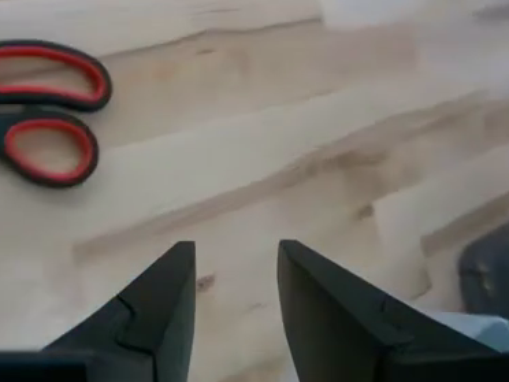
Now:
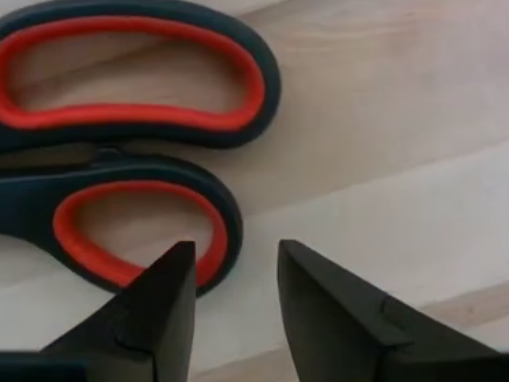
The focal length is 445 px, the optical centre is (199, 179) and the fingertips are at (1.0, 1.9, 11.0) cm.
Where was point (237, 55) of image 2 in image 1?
[95, 72]
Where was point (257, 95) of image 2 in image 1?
[103, 89]
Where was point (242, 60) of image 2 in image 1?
[97, 75]
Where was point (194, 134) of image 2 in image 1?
[75, 103]
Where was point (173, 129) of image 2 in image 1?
[65, 100]
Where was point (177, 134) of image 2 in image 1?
[66, 103]
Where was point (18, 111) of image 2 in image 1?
out of view
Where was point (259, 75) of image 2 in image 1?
[103, 81]
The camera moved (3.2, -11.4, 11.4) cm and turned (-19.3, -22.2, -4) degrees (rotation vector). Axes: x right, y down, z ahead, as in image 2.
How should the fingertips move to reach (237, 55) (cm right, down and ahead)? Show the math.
Same point in image 1: (95, 72)
Lens distortion: small
With the camera's turn undone = (95, 72) rotated by (19.3, 22.2, 4) degrees = (284, -109)
Disparity in y = -109 - 55 = -164 px
Pixels from centre = -109 - 179 = -288 px
Depth = (focal length · move down - pixels from centre · move ahead) / disparity = (445 · (-11.4) - (-288) · 11.4) / (-164) = (-5073 - (-3283.2)) / (-164) = -1789.8 / (-164) = 10.9 cm
Right of the camera = (x - centre x) · depth / focal length = (237 - 199) · 10.9 / 445 = 0.9 cm
Down from the camera = (y - centre y) · depth / focal length = (55 - 179) · 10.9 / 445 = -3.0 cm
From the fingertips = (right, down, depth) - fingertips = (0.9, -3.0, 10.9) - (1.0, 1.9, 11.0) = (-0.1, -4.9, -0.1) cm
If I closed now, would that point be between the fingertips? no
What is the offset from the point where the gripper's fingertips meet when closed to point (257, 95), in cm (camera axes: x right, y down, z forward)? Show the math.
Same point in image 1: (103, 89)
Lens distortion: small
With the camera's turn undone = (103, 89) rotated by (19.3, 22.2, 4) degrees = (291, -88)
Disparity in y = -88 - 95 = -183 px
Pixels from centre = -88 - 179 = -267 px
Depth = (focal length · move down - pixels from centre · move ahead) / disparity = (445 · (-11.4) - (-267) · 11.4) / (-183) = (-5073 - (-3043.8)) / (-183) = -2029.2 / (-183) = 11.1 cm
Right of the camera = (x - centre x) · depth / focal length = (257 - 199) · 11.1 / 445 = 1.4 cm
Down from the camera = (y - centre y) · depth / focal length = (95 - 179) · 11.1 / 445 = -2.1 cm
From the fingertips = (right, down, depth) - fingertips = (1.4, -2.1, 11.1) - (1.0, 1.9, 11.0) = (0.4, -4.0, 0.1) cm
If I closed now, would that point be between the fingertips? no
